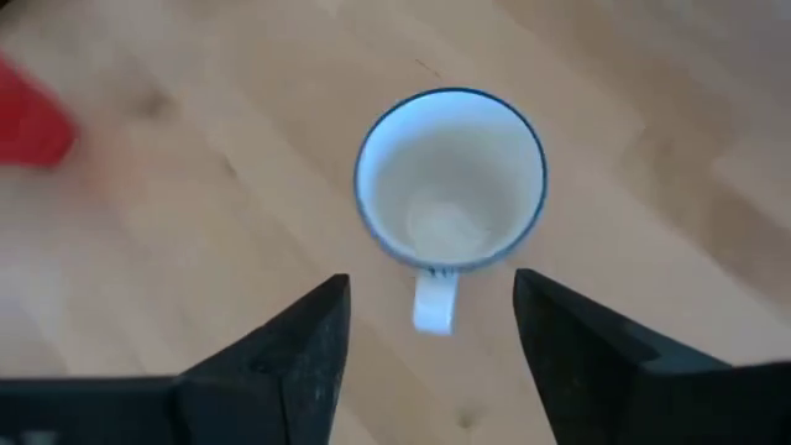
[request] Does pointing the jaws straight at the red mug seen at (37, 127) require an upward or a downward shift in the gripper camera image?
[reply] up
[request] How far to the left or right of where the gripper is pointing is the red mug seen at (37, 127)?
[reply] left: 280 mm
[request] Depth of the red mug seen at (37, 127) from the viewer?
[reply] 298 mm
